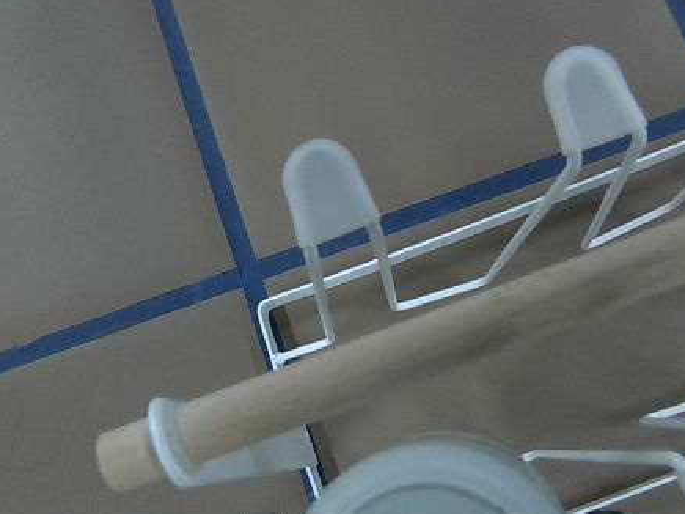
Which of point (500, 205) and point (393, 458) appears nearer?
point (393, 458)

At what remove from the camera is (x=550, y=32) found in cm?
35.0

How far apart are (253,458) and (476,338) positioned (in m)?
0.095

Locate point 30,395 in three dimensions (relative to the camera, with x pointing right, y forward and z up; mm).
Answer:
(-144, 343, -64)

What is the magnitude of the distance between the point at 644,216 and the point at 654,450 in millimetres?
103

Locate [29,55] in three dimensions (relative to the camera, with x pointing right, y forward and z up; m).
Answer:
(-0.162, 0.391, 0.104)

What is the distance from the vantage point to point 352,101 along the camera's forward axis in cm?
35.6

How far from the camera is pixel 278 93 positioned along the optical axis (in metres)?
0.363

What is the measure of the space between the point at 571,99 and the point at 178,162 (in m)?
0.233

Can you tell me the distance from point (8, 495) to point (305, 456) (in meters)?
0.140

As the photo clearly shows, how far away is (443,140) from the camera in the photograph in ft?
1.129

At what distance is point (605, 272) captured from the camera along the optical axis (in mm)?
145

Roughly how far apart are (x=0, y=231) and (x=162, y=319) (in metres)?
0.097

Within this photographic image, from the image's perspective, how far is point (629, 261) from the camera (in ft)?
0.474

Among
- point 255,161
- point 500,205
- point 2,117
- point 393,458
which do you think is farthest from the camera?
point 2,117

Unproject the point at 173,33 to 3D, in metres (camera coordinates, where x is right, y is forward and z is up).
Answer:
(-0.086, 0.381, 0.114)

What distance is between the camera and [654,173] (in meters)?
0.325

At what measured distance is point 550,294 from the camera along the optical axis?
146 mm

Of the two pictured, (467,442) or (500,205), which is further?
(500,205)

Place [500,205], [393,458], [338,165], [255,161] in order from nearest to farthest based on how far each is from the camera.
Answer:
[393,458], [338,165], [500,205], [255,161]

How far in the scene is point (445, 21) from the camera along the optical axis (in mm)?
360

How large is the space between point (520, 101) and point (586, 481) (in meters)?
0.175

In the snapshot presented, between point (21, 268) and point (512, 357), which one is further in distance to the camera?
point (21, 268)
